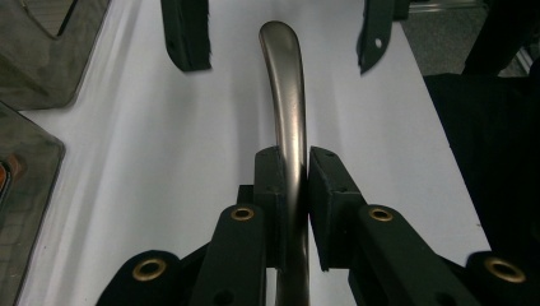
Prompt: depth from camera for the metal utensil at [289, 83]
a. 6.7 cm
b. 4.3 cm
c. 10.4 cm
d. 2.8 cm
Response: c.

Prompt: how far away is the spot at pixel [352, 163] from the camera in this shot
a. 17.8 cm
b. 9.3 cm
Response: a.

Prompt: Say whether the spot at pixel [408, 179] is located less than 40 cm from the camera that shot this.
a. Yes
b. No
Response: a.

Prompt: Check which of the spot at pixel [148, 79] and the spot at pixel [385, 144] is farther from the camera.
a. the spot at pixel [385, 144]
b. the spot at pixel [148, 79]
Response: b.

